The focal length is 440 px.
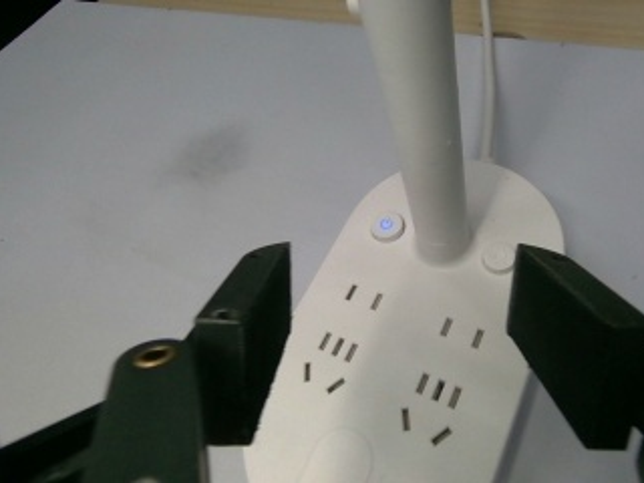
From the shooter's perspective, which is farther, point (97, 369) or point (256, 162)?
point (256, 162)

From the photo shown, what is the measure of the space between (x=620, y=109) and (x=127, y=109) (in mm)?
370

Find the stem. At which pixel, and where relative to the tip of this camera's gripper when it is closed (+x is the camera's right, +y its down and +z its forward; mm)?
(425,129), offset (12, -39, 13)

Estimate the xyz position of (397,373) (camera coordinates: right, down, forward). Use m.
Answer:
(0.029, 0.050, 0.164)

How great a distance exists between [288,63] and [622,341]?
331 millimetres

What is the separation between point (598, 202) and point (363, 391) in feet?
0.485

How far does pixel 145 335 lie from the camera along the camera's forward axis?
0.827 feet

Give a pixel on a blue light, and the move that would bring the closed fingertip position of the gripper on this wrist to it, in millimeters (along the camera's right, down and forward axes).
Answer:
(387, 224), offset (12, -14, 88)

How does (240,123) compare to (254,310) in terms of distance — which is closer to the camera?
(254,310)

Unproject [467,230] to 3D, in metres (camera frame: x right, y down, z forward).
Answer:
(0.060, -0.005, 0.176)

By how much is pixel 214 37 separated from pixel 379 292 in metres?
0.328

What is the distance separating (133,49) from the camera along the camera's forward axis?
448 millimetres

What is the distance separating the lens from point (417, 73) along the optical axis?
110mm

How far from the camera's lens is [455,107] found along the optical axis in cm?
12.4

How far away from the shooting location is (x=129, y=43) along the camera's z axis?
0.458 meters

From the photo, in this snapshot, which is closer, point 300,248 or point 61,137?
point 300,248

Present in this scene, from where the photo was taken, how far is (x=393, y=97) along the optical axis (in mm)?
118

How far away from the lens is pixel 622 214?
0.647 feet

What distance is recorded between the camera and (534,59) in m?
0.267
